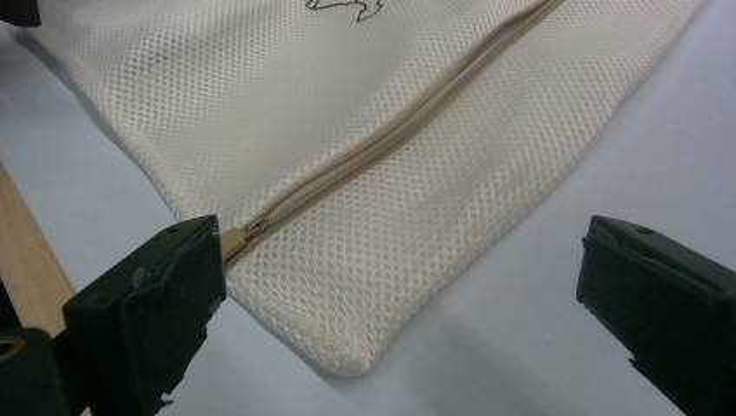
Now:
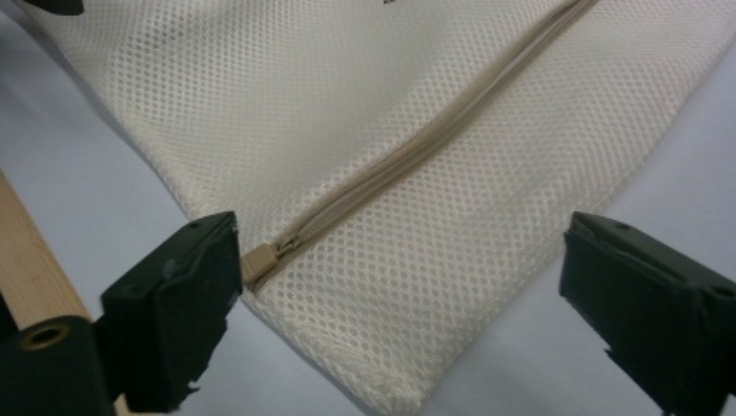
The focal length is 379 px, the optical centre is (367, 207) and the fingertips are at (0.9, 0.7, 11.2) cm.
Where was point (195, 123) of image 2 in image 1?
[183, 131]
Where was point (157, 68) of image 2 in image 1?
[150, 84]
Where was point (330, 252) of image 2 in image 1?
[294, 234]
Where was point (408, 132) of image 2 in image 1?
[370, 129]
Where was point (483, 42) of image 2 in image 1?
[440, 49]
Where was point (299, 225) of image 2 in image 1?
[267, 210]
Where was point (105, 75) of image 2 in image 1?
[104, 91]
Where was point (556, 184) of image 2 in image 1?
[503, 169]
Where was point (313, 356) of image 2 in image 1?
[274, 325]
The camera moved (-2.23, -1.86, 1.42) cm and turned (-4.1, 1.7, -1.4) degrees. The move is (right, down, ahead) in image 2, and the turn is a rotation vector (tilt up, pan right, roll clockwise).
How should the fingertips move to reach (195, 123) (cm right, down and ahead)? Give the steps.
In image 1: (183, 131)
Lens distortion: small
Corrected for the turn = (183, 131) rotated by (4.1, -1.7, 1.4) degrees = (168, 96)
Disparity in x = 168 - 195 = -27 px
Pixels from centre = 168 - 367 = -199 px
Depth = (focal length × move right - pixels from centre × move ahead) / disparity = (379 × (-2.23) - (-199) × 1.42) / (-27) = (-845.17 - (-282.58)) / (-27) = -562.59 / (-27) = 20.8 cm
Right of the camera = (x - centre x) × depth / focal length = (195 - 367) × 20.8 / 379 = -9.4 cm
Down from the camera = (y - centre y) × depth / focal length = (123 - 207) × 20.8 / 379 = -4.6 cm
From the fingertips = (right, down, depth) - fingertips = (-9.4, -4.6, 20.8) - (0.9, 0.7, 11.2) = (-10.3, -5.3, 9.6) cm
Is that point where the fingertips would close? no
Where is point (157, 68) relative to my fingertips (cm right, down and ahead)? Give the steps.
In image 1: (150, 84)
Lens distortion: small
Corrected for the turn = (150, 84) rotated by (4.1, -1.7, 1.4) degrees = (132, 45)
Disparity in x = 132 - 157 = -25 px
Pixels from centre = 132 - 367 = -235 px
Depth = (focal length × move right - pixels from centre × move ahead) / disparity = (379 × (-2.23) - (-235) × 1.42) / (-25) = (-845.17 - (-333.7)) / (-25) = -511.47 / (-25) = 20.5 cm
Right of the camera ≈ -11.5 cm
Down from the camera ≈ -7.6 cm
From the fingertips = (right, down, depth) - fingertips = (-11.5, -7.6, 20.5) - (0.9, 0.7, 11.2) = (-12.4, -8.3, 9.3) cm
Is that point where the fingertips would close? no
